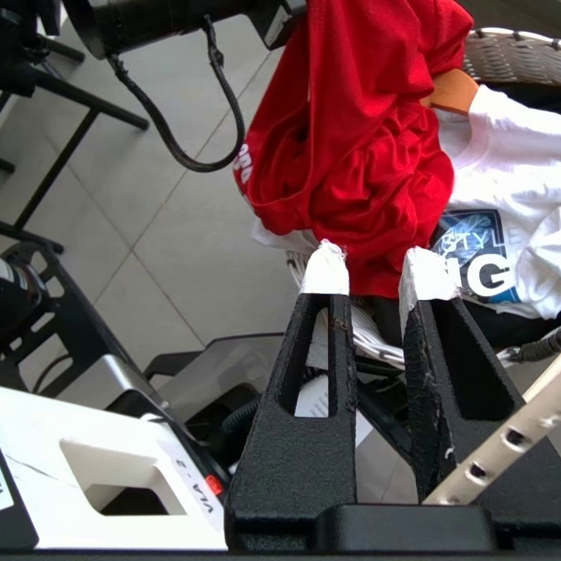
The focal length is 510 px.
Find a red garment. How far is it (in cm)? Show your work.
Pixel: (345, 174)
Edges: (269, 86), (452, 169)
Size in pixels = √((452 − 269)² + (169 − 86)²) = 201 px
Real size ≈ 19.3 cm
Depth = focal length × real size / size in pixels = 510 × 19.3 / 201 = 49.0 cm
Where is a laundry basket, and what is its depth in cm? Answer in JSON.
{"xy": [507, 55], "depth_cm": 51.5}
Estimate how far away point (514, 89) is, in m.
0.54
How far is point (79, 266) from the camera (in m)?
1.31
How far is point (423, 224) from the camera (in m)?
0.47
